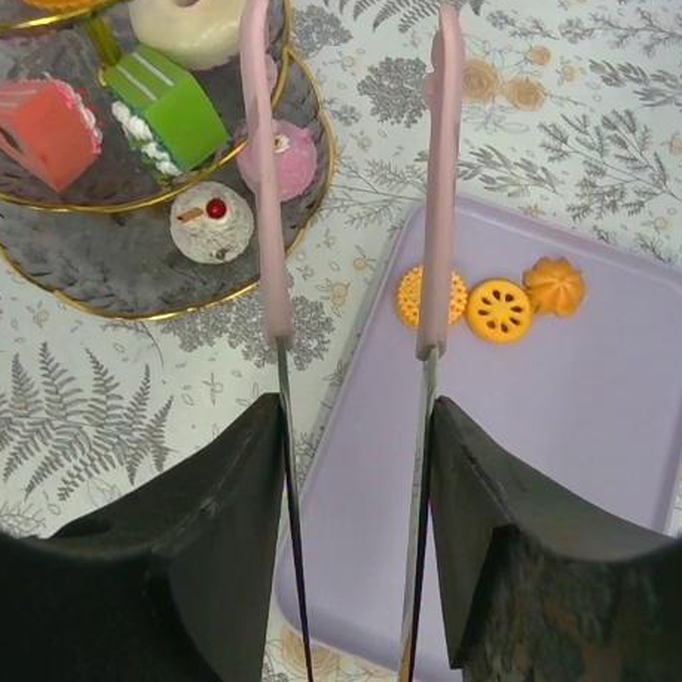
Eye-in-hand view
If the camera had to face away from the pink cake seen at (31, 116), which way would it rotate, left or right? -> Right
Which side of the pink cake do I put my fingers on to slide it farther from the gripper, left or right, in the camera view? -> Right
